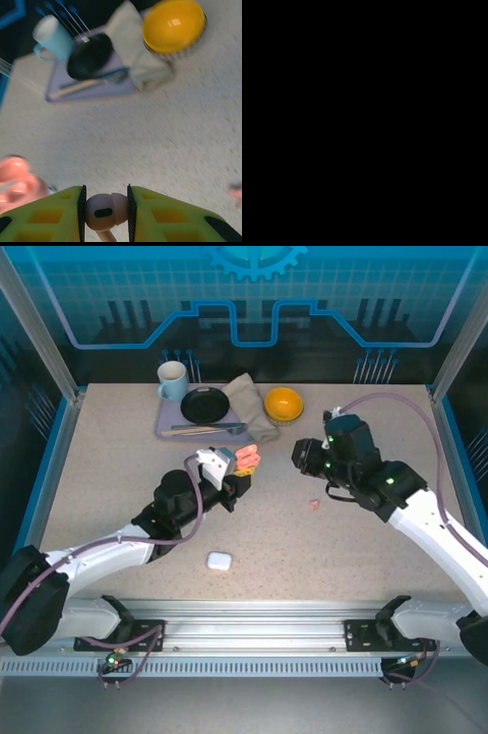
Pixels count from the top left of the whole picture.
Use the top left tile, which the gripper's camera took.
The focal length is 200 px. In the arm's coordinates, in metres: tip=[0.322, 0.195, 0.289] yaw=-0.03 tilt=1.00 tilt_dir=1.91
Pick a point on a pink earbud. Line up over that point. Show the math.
Pink earbud: pixel (102, 212)
Where the gripper would land: (106, 196)
Offset right in the picture ≈ 0.003 m
Offset up in the picture ≈ -0.007 m
Picture right, in the arm's axes = (cos(yaw), sin(yaw)) = (cos(-0.03), sin(-0.03)) = (1.000, -0.030)
Picture up, in the arm's axes = (-sin(yaw), cos(yaw)) = (0.030, 1.000)
Move = offset right × picture right + offset up × picture up = 0.003 × (1.000, -0.030) + (-0.007) × (0.030, 1.000) = (0.003, -0.007) m
New position = tip + move = (0.322, 0.195) + (0.003, -0.007) = (0.325, 0.188) m
Distance to move = √(0.003² + (-0.007)²) = 0.008 m
Lined up already (within 0.02 m)? 0.008 < 0.02, so yes
